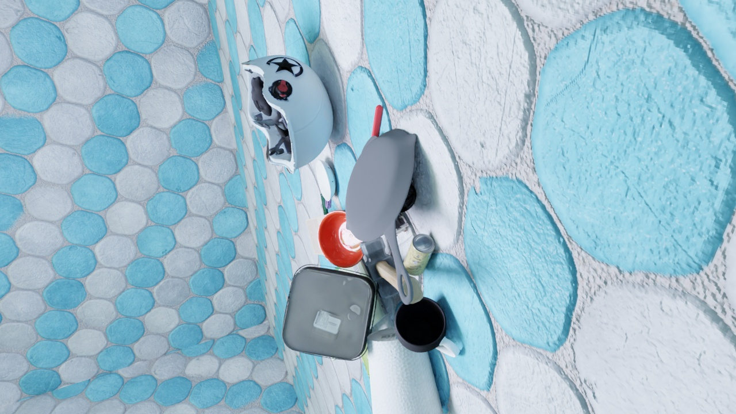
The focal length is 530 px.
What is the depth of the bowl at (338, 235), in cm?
117.5
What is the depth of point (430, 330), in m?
0.845
